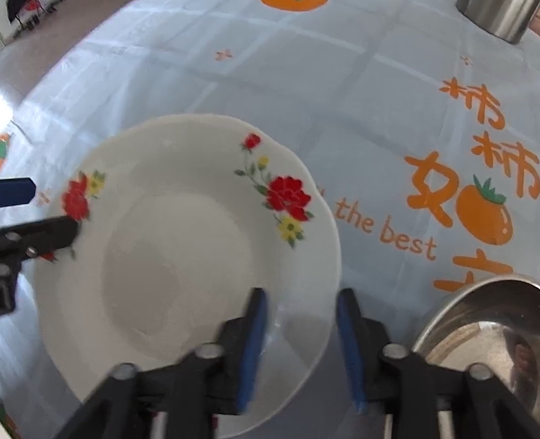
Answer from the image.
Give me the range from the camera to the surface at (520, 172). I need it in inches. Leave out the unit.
7.2
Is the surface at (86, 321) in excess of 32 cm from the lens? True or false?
false
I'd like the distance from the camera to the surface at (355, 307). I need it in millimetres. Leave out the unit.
100
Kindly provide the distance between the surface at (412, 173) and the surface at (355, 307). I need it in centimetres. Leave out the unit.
13.1
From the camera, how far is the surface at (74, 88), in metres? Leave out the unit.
0.260
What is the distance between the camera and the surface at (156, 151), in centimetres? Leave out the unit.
16.3
